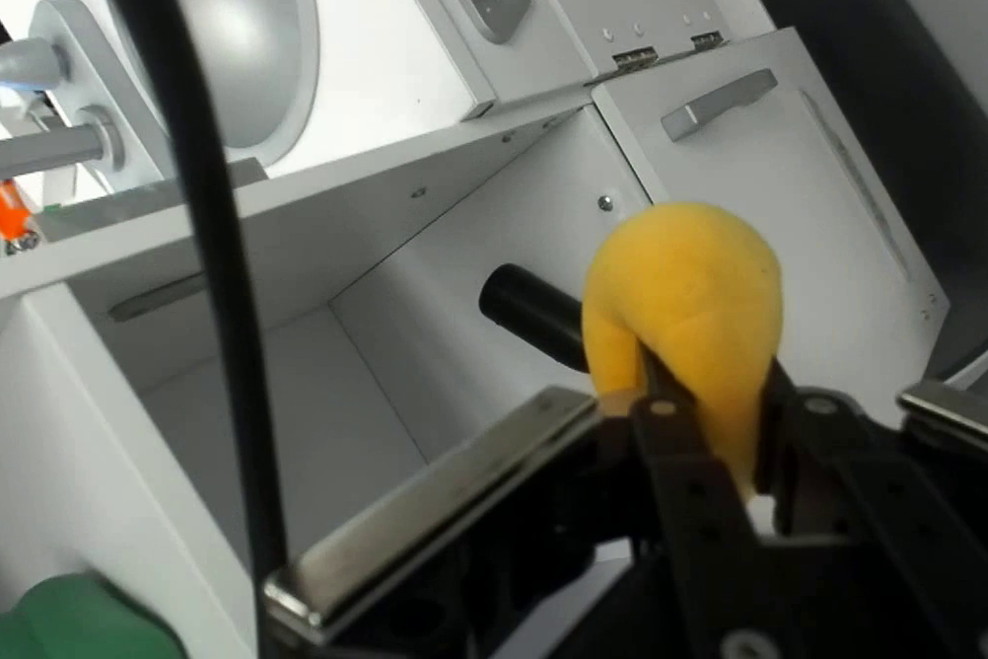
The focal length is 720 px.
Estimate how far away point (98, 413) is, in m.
0.17
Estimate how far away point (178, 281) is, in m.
0.22
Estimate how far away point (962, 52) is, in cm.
38.2
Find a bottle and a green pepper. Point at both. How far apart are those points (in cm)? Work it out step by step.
Bottle: at (534, 315), depth ≈ 38.7 cm
Green pepper: at (72, 624), depth ≈ 18.5 cm
Gap across the image ≈ 13.1 cm
Depth gap = 38.7 - 18.5 = 20.2 cm
Distance = √(gap across the image² + depth gap²) = √(13.1² + 20.2²) = 24.1 cm
